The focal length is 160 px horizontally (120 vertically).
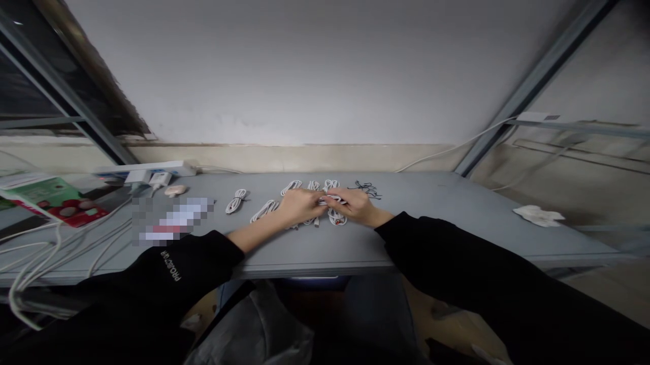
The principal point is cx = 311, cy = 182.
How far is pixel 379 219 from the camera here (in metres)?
0.283

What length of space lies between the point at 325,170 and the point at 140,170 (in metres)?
0.554

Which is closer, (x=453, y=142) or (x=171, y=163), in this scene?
(x=171, y=163)

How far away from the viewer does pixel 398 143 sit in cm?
54.0

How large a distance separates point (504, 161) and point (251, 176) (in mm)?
938

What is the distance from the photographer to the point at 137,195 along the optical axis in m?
0.430

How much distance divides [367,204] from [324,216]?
0.121m

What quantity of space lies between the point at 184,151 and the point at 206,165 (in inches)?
3.15

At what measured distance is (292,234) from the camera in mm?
311

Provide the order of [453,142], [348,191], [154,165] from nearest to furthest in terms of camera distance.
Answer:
[348,191] < [154,165] < [453,142]

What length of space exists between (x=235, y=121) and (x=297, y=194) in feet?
1.244

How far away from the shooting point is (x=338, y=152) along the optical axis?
54.4cm

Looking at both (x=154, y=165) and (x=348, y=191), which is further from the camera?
(x=154, y=165)

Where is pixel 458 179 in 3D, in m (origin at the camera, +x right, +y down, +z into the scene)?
(0.515, -0.016, 0.561)

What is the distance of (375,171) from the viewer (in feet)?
1.948

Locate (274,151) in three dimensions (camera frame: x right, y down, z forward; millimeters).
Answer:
(-123, -140, 527)

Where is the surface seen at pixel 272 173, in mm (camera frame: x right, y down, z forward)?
(-143, -45, 581)

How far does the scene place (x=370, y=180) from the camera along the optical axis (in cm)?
51.7

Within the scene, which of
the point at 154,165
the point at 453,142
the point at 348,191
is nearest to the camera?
the point at 348,191

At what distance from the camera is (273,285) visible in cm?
44.5

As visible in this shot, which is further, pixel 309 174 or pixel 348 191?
pixel 309 174

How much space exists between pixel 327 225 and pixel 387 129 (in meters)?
0.442

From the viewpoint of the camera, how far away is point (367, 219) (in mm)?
279
